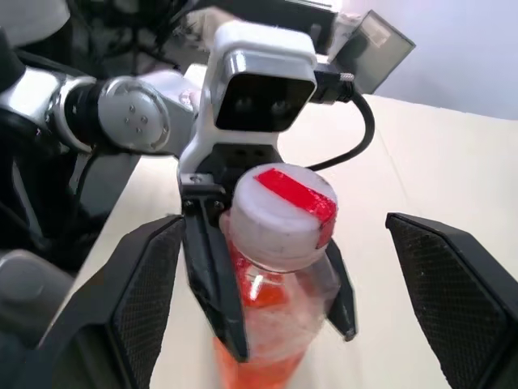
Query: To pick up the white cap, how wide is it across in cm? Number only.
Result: 3.4
